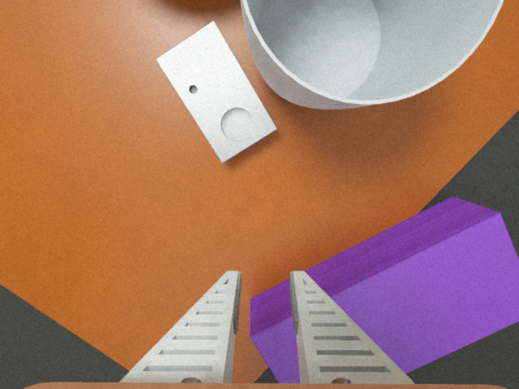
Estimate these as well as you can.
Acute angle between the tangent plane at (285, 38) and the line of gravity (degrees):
90
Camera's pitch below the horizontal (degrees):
78
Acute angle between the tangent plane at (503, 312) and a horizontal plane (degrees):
0
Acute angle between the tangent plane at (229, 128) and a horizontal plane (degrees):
0
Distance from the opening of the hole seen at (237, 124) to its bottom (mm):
6
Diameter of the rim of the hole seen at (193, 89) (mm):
5
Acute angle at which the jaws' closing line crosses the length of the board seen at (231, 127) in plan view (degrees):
59
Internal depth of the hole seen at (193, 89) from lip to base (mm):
8
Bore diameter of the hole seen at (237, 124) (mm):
20
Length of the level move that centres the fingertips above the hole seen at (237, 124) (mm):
64
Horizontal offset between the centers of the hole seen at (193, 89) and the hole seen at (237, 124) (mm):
33
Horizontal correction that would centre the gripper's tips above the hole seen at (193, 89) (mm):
92
